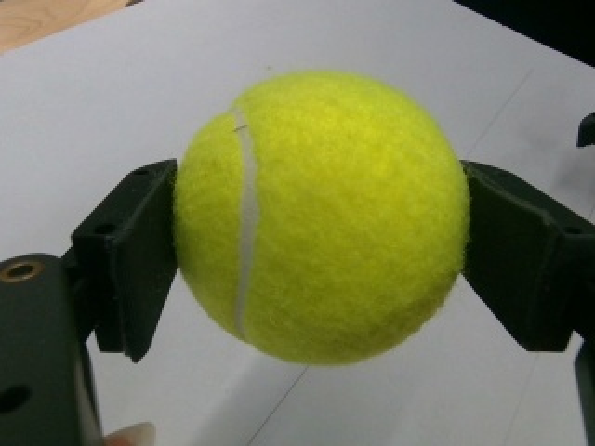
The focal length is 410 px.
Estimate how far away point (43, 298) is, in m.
0.066
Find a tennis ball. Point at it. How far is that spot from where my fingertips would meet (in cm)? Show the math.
Where the fingertips would meet: at (307, 205), depth ~ 10.8 cm
Tennis ball: at (320, 186), depth ~ 7.8 cm
Ahead = object depth - fingertip depth = 7.8 - 10.8 = -3.0 cm
Right of the fingertips ~ 0.1 cm
Down from the fingertips ~ -0.2 cm
Total distance = sqrt(ahead**2 + right**2 + down**2) = sqrt((-3.0)**2 + 0.1**2 + (-0.2)**2) = 3.0 cm
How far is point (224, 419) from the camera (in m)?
0.174
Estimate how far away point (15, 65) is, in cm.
28.6
